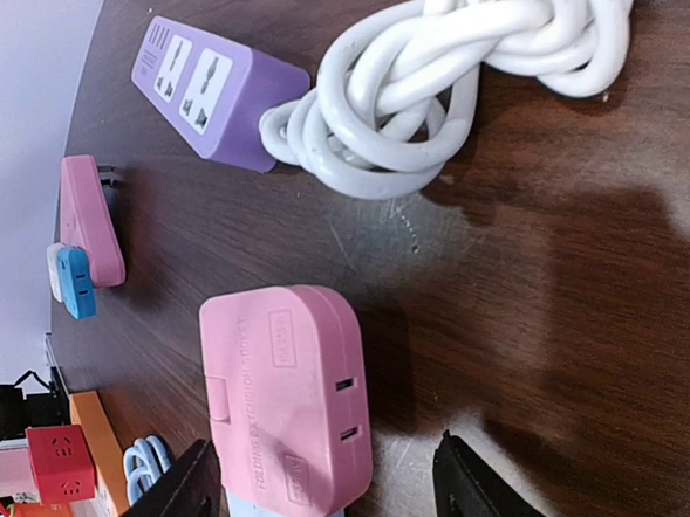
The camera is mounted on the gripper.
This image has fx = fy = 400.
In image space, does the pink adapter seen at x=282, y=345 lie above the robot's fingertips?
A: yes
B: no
A
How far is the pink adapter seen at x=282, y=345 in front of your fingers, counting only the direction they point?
1.6 centimeters
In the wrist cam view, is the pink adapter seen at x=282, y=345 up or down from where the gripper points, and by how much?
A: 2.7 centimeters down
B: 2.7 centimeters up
B
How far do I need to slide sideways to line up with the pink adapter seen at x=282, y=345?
1.1 centimeters left
